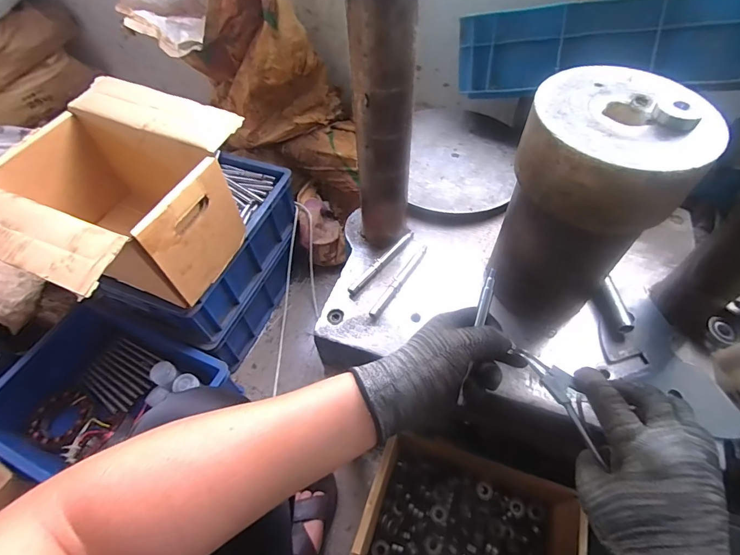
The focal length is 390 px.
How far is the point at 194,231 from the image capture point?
0.647 m

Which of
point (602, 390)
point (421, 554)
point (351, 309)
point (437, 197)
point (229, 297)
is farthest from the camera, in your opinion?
point (229, 297)

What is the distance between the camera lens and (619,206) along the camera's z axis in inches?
12.09

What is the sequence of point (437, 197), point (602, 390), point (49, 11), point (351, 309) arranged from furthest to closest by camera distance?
point (49, 11) > point (437, 197) > point (351, 309) > point (602, 390)

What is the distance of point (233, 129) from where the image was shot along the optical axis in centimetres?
64.3

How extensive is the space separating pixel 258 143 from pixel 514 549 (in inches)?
41.18

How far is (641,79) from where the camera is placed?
0.340m

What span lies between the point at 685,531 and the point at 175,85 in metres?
1.718

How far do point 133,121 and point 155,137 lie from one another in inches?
1.86

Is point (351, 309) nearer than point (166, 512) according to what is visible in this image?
No

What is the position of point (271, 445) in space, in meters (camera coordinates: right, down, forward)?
(-0.076, 0.128, 0.310)

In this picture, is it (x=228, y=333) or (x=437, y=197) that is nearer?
(x=437, y=197)

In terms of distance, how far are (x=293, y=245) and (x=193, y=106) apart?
0.408 m

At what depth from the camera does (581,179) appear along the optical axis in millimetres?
302

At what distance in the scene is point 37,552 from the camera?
25.0 centimetres

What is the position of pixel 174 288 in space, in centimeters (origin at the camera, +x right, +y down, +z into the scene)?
(-32.0, 1.7, 65.4)

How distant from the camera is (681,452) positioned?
277mm

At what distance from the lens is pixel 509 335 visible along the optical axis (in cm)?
48.4

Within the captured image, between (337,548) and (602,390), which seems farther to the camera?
(337,548)

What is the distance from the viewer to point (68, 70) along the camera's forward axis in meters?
1.214

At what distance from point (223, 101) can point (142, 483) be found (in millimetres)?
1012

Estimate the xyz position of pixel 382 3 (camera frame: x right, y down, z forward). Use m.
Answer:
(0.010, -0.225, 0.313)

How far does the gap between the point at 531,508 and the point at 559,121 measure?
2.299ft
